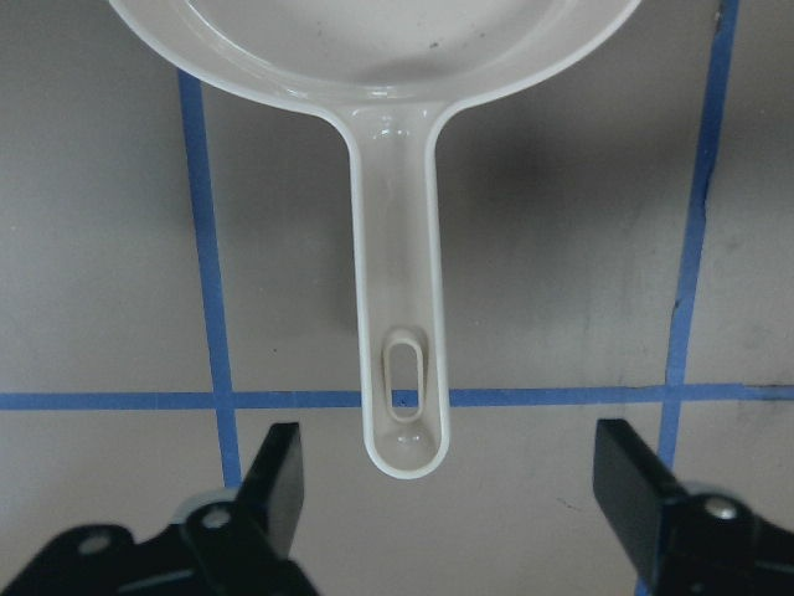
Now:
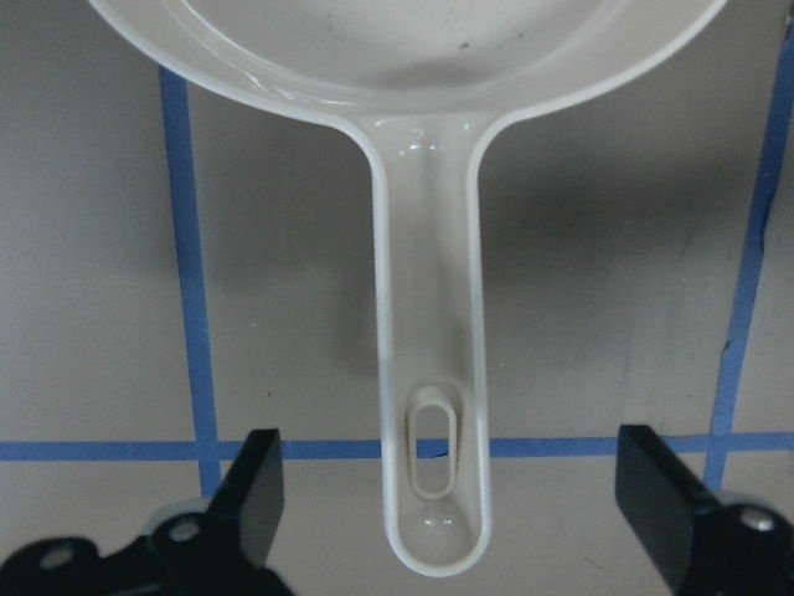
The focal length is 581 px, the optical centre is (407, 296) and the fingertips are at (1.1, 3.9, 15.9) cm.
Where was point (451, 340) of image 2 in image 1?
[418, 291]
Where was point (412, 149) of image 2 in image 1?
[383, 134]
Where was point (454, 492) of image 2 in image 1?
[423, 417]
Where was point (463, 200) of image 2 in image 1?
[423, 176]
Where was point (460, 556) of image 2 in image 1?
[425, 462]
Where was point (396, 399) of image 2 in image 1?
[371, 337]
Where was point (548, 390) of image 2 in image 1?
[518, 345]
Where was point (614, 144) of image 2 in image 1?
[568, 126]
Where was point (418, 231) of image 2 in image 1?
[388, 202]
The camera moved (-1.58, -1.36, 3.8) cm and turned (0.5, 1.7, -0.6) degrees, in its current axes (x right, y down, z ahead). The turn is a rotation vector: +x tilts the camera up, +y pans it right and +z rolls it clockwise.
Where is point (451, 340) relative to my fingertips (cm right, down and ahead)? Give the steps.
Same point in image 1: (418, 291)
Lens distortion: small
With the camera's turn undone = (418, 291) rotated by (-0.5, -1.7, 0.6) degrees = (401, 296)
Disparity in x = 401 - 451 = -50 px
Pixels from centre = 401 - 407 = -6 px
Depth = (focal length · move right - pixels from centre · move ahead) / disparity = (581 · (-1.58) - (-6) · 3.8) / (-50) = (-917.98 - (-22.8)) / (-50) = -895.18 / (-50) = 17.9 cm
Right of the camera = (x - centre x) · depth / focal length = (451 - 407) · 17.9 / 581 = 1.4 cm
Down from the camera = (y - centre y) · depth / focal length = (340 - 296) · 17.9 / 581 = 1.4 cm
Offset = (right, down, depth) - fingertips = (1.4, 1.4, 17.9) - (1.1, 3.9, 15.9) = (0.3, -2.5, 2.0) cm
Between the fingers? no
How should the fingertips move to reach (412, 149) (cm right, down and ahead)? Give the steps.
Same point in image 1: (383, 134)
Lens distortion: small
With the camera's turn undone = (383, 134) rotated by (-0.5, -1.7, 0.6) degrees = (367, 139)
Disparity in x = 367 - 412 = -45 px
Pixels from centre = 367 - 407 = -40 px
Depth = (focal length · move right - pixels from centre · move ahead) / disparity = (581 · (-1.58) - (-40) · 3.8) / (-45) = (-917.98 - (-152)) / (-45) = -765.98 / (-45) = 17.0 cm
Right of the camera = (x - centre x) · depth / focal length = (412 - 407) · 17.0 / 581 = 0.1 cm
Down from the camera = (y - centre y) · depth / focal length = (149 - 296) · 17.0 / 581 = -4.3 cm
Offset = (right, down, depth) - fingertips = (0.1, -4.3, 17.0) - (1.1, 3.9, 15.9) = (-1.0, -8.2, 1.1) cm
Between the fingers? no
